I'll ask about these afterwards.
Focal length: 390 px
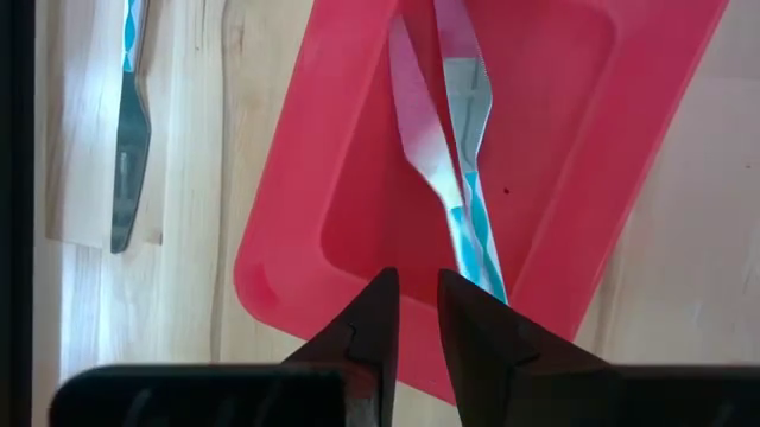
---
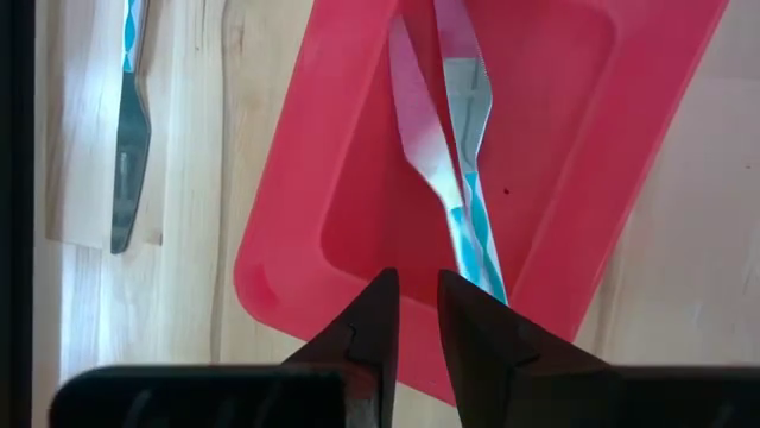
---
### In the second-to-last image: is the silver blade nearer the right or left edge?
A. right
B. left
B.

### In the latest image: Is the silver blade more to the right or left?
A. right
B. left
B.

